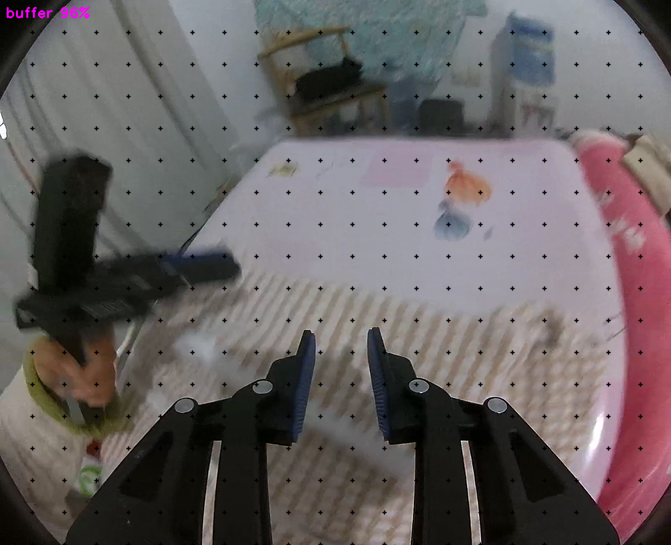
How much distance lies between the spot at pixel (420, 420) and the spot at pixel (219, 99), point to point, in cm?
152.6 cm

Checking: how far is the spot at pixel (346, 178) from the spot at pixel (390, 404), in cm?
33.4 cm

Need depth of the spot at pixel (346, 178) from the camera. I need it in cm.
35.3 cm

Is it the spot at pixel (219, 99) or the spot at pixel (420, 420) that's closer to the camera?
the spot at pixel (420, 420)

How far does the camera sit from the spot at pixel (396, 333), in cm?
17.9 cm

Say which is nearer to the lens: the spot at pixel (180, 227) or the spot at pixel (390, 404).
the spot at pixel (390, 404)

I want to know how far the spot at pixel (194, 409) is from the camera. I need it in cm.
6.1 cm

